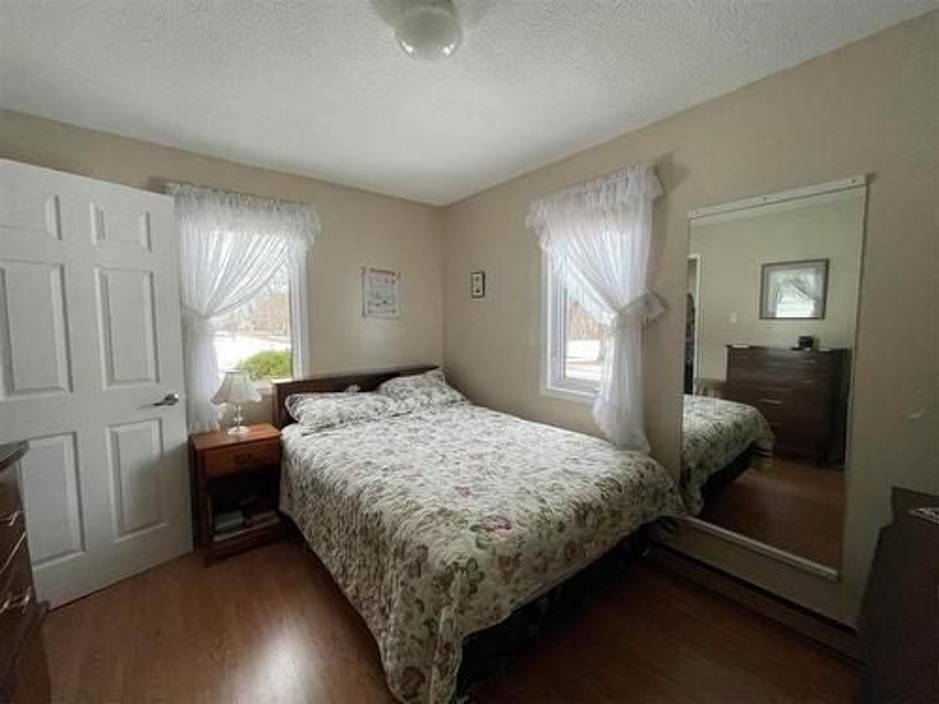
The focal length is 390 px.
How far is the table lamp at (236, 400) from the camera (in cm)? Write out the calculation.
Opposite edges: (236, 370), (236, 434)
Actual span ≈ 37.3 cm
Apparent span = 434 - 370 = 64 px
Depth = focal length · actual span / apparent span = 390 · 37.3 / 64 = 227.3 cm
